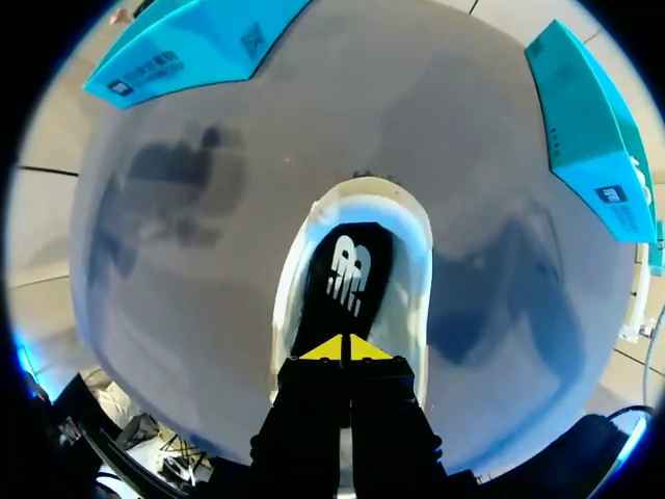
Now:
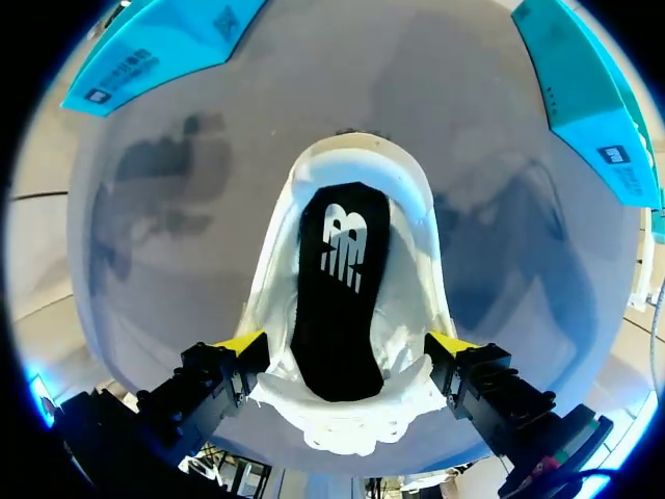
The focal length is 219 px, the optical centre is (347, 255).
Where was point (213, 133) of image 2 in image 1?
[231, 149]
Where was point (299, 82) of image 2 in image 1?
[317, 110]
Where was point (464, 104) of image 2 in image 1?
[470, 144]
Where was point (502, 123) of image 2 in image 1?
[504, 163]
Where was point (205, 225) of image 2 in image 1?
[214, 237]
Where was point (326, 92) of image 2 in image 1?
[342, 123]
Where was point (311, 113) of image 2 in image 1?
[325, 143]
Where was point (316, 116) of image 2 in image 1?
[330, 147]
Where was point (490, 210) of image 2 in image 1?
[485, 248]
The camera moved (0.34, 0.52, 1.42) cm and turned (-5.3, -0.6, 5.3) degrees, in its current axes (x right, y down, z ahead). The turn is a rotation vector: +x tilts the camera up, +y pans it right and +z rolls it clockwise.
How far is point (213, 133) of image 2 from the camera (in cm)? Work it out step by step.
In image 1: (231, 149)
Lens distortion: too large to triangulate
Estimated depth: about 16.5 cm
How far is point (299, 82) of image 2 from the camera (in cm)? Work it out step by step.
In image 1: (317, 110)
Lens distortion: too large to triangulate
Estimated depth: about 15.7 cm
